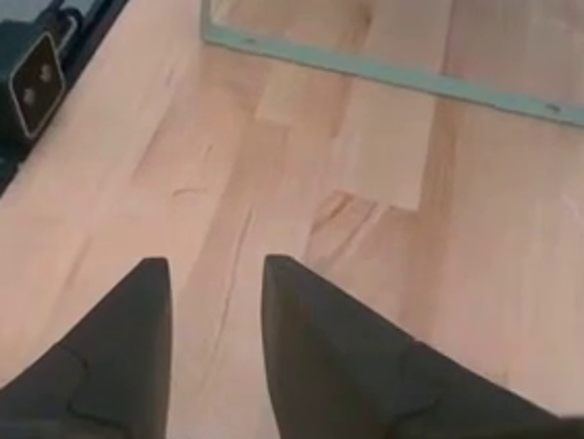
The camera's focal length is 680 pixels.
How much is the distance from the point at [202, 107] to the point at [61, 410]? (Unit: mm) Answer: 327
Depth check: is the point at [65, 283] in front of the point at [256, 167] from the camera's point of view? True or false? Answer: True.
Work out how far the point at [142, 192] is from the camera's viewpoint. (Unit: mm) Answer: 334
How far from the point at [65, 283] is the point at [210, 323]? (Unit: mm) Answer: 69
